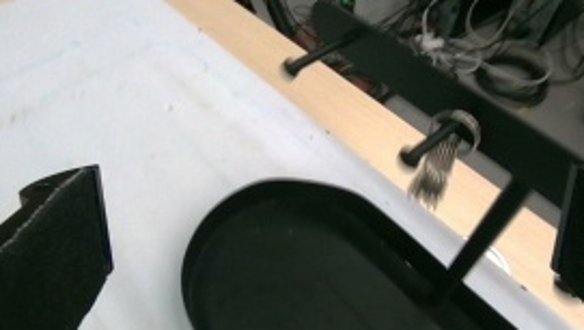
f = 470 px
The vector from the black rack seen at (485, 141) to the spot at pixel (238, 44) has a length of 16 inches.
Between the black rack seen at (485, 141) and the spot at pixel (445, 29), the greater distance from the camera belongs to the spot at pixel (445, 29).
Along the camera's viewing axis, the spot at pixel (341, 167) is 16 inches out.
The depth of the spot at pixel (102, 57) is 19 inches.
